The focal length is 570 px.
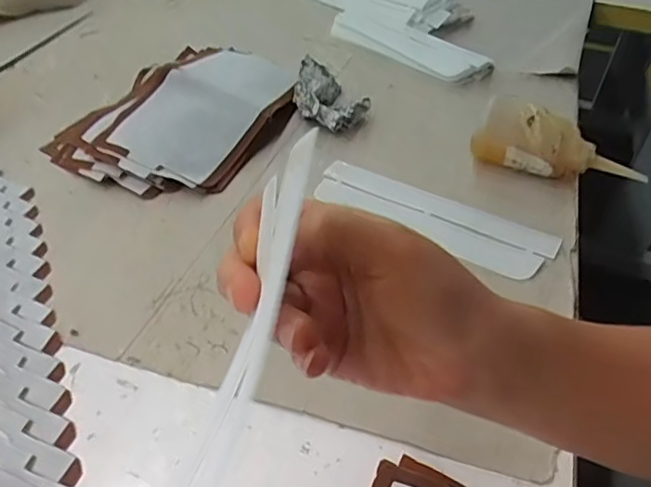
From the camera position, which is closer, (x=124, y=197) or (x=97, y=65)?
(x=124, y=197)

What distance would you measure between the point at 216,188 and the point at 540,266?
0.304 metres

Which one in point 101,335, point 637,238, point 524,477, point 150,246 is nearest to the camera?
point 524,477

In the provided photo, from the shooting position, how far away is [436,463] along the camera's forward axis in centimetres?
34.9

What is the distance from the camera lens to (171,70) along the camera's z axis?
0.617 meters

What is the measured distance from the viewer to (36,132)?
61.0cm

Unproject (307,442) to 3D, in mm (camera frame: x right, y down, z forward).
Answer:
(-11, 126, 360)

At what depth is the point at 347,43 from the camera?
79.4 cm

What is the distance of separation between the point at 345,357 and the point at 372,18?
2.276 ft

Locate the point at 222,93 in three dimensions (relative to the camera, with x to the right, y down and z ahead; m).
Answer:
(-0.111, -0.162, 0.616)

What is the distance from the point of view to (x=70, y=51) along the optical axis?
0.728 metres

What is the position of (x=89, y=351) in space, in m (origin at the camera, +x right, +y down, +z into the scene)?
(-0.169, 0.077, 0.410)

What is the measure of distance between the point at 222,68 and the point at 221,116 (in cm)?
9.2

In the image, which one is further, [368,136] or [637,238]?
[637,238]

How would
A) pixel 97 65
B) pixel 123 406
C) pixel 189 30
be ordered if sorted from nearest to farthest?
pixel 123 406 → pixel 97 65 → pixel 189 30

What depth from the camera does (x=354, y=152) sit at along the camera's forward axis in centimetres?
60.7

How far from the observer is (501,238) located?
1.662 ft

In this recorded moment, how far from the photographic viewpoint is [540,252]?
490mm

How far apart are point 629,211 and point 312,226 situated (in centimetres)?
161.5

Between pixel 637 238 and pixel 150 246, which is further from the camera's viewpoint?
pixel 637 238

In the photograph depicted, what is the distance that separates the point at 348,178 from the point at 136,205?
204 millimetres

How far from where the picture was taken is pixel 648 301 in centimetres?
149.7

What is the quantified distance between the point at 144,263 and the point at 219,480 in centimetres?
20.6
